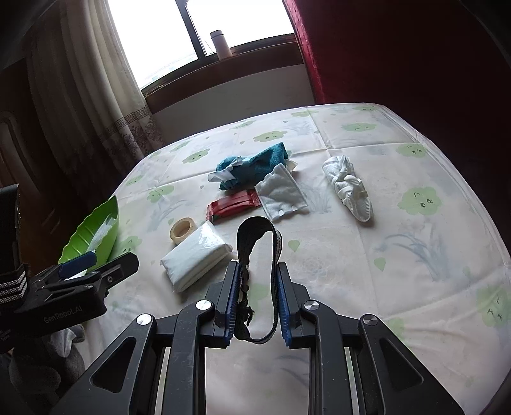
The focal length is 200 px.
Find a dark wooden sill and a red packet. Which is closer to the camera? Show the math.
Dark wooden sill: pixel (261, 59), depth ≈ 64.8 cm
Red packet: pixel (235, 203), depth ≈ 23.8 cm
Depths: 23.8 < 64.8
Closer: red packet
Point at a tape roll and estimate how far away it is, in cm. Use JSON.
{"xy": [183, 228], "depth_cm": 24.3}
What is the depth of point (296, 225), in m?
0.201
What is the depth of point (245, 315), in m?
0.104
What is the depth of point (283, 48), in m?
0.601
